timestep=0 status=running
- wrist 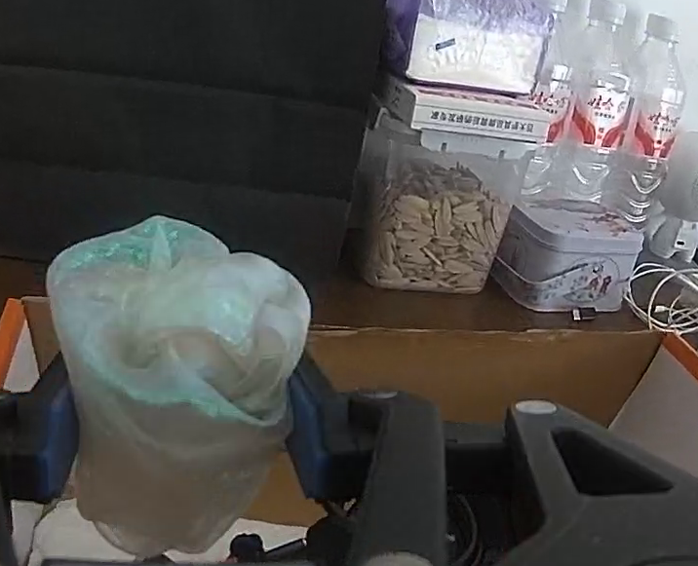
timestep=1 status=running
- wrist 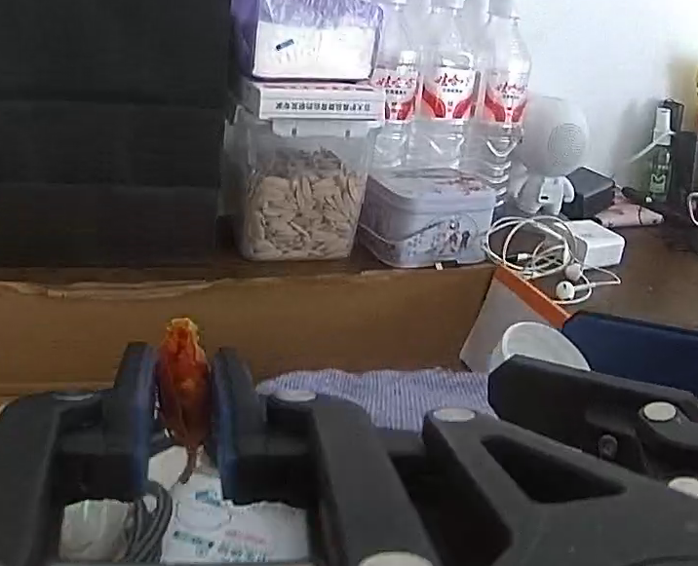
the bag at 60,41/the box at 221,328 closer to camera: The box
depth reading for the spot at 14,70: 18.1in
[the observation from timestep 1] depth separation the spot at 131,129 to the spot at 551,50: 9.2in
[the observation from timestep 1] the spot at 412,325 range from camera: 17.5in
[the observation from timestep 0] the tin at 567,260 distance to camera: 20.5in
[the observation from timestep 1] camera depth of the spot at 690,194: 30.8in
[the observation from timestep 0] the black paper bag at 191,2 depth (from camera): 16.0in
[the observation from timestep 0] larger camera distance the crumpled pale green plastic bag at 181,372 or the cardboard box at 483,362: The cardboard box
